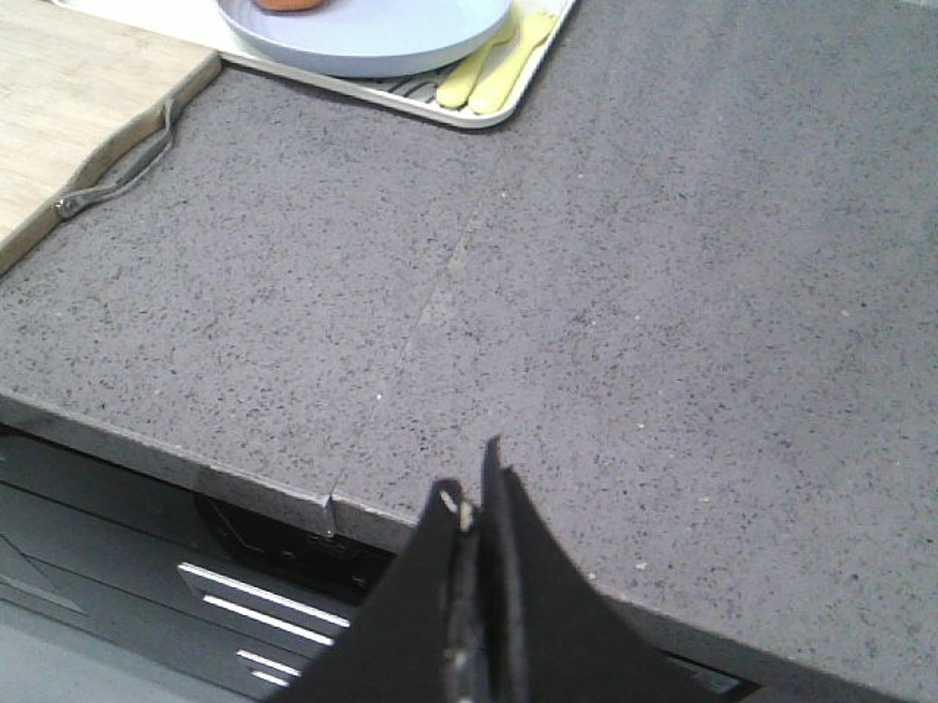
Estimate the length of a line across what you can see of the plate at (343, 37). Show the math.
True span ≈ 16.9 cm
Opposite edges: (242, 38), (487, 38)
Apparent span = 487 − 242 = 245 px
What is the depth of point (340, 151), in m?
0.477
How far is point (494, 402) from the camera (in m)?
0.364
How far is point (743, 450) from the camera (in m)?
0.357
